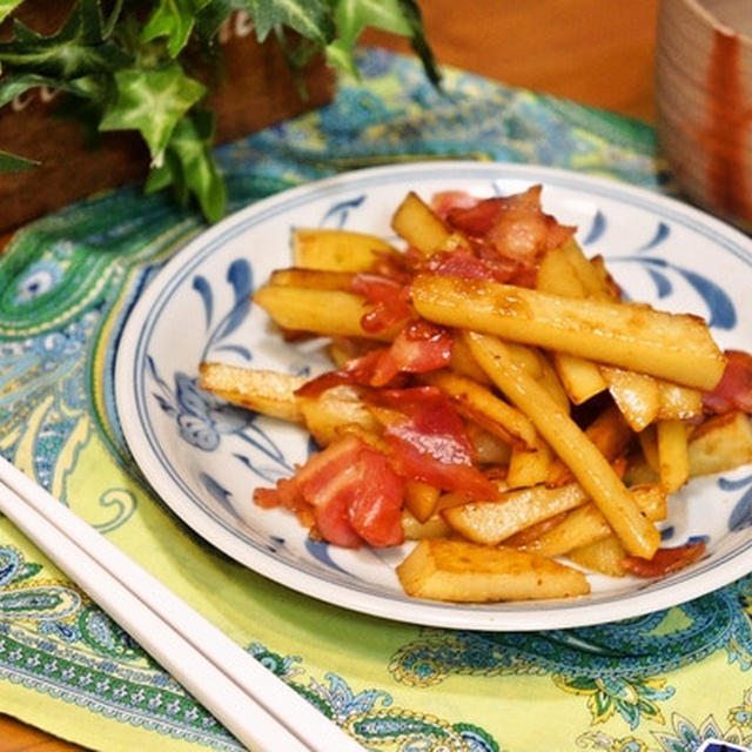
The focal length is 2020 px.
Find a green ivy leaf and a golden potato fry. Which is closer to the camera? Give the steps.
Green ivy leaf: pixel (192, 166), depth ≈ 58.9 cm
Golden potato fry: pixel (578, 326), depth ≈ 47.1 cm
Comparison: 47.1 < 58.9
Answer: golden potato fry
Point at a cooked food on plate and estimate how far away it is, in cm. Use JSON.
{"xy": [491, 402], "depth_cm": 47.6}
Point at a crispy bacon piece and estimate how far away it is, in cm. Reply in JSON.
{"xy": [391, 360], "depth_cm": 48.4}
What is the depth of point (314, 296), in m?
0.509
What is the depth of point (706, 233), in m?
0.564
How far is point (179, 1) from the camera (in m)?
0.540
